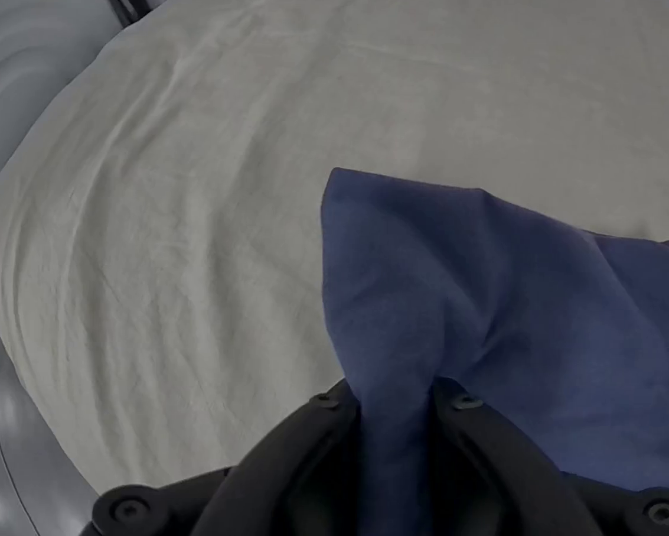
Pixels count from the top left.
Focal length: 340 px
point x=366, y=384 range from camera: 11 centimetres.
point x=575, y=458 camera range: 12 centimetres.
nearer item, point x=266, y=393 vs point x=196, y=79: Point x=266, y=393.
